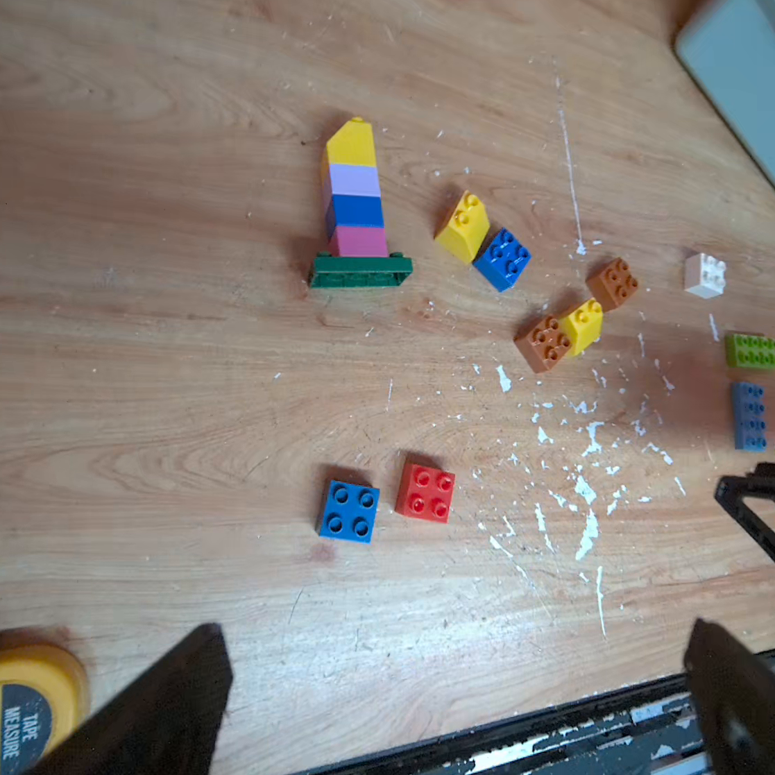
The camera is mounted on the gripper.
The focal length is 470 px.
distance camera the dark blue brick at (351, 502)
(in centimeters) ~28.6 centimeters
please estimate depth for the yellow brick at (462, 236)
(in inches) ~13.2 inches
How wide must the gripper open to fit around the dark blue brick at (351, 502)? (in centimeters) ~3.1 centimeters
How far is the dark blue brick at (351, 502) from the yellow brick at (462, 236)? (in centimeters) ~18.8 centimeters
